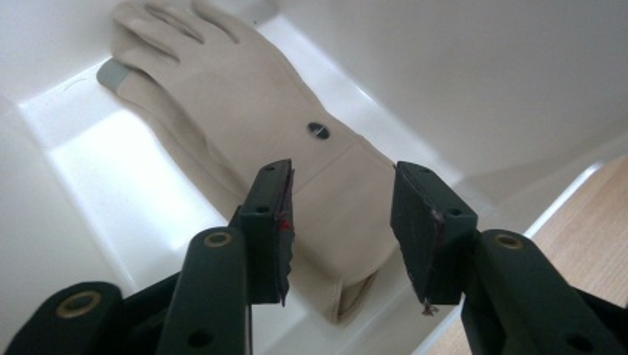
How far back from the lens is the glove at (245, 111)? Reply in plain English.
Maybe 0.187 m.

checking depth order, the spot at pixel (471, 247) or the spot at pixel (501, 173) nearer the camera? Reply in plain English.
The spot at pixel (471, 247) is the nearer one.

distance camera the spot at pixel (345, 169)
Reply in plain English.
About 0.181 m from the camera.

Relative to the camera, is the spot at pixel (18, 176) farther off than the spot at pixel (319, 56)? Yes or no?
No

